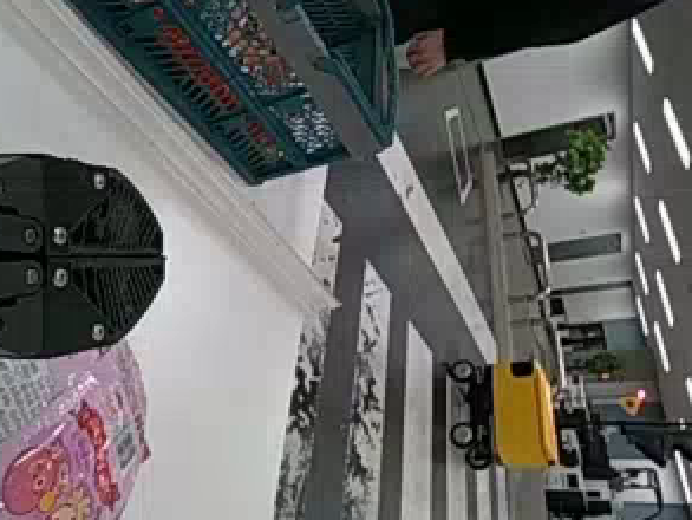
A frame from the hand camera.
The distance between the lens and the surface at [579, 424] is 809 cm.
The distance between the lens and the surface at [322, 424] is 217 cm.
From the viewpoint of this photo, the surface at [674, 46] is 661 cm away.
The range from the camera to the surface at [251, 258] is 53 cm.
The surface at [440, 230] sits 475 cm from the camera.
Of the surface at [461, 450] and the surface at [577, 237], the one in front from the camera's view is the surface at [461, 450].
